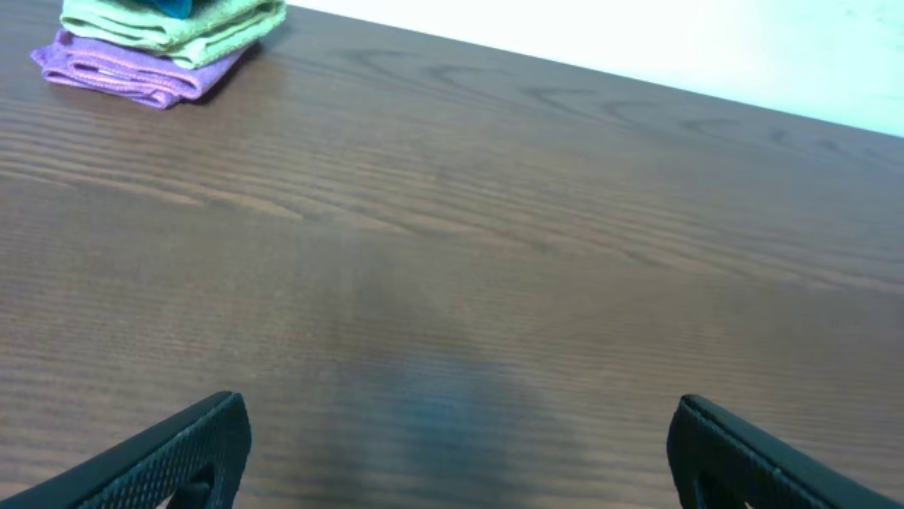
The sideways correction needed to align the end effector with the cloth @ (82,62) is 27.6 centimetres to the left.
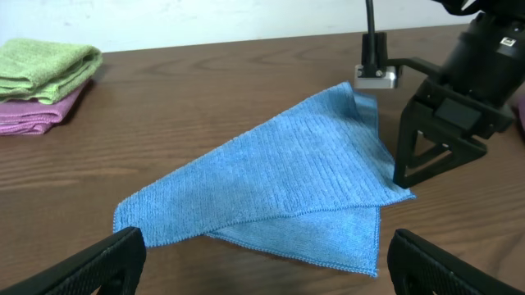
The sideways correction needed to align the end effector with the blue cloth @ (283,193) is 2.0 centimetres to the right.
